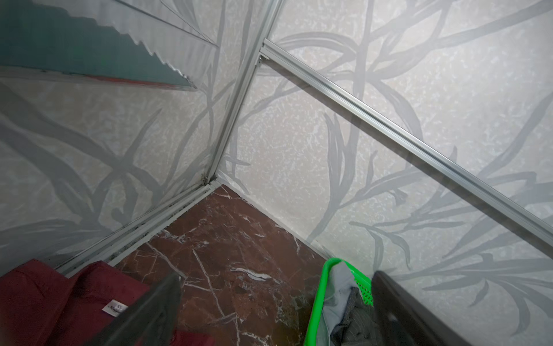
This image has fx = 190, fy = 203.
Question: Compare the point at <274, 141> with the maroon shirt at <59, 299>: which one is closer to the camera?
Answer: the maroon shirt at <59, 299>

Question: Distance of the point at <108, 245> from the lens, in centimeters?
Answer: about 38.6 cm

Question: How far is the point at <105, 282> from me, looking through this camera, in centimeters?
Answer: about 28.9 cm

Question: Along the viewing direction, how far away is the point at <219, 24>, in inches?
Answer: about 14.3 in

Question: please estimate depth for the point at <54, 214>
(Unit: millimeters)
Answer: about 286 mm

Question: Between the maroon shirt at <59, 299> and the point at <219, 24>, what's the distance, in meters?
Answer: about 0.453 m

